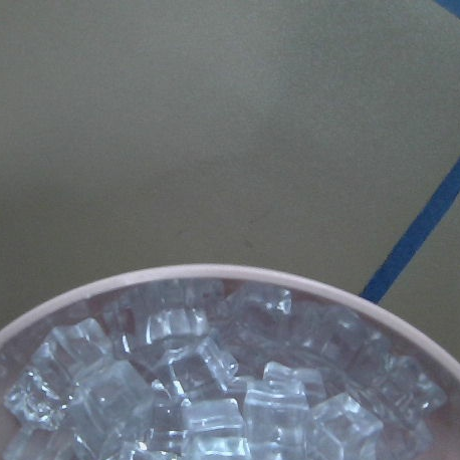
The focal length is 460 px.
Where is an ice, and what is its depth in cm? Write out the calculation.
Pixel: (342, 426)
Endpoints: (314, 421), (362, 449)
Apparent size = √((362 - 314)² + (449 - 421)²) = 56 px
Actual size ≈ 2.0 cm
Depth = focal length × actual size / apparent size = 460 × 2.0 / 56 = 16.4 cm
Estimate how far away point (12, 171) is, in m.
0.227
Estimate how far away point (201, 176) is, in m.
0.221
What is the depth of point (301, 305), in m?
0.171
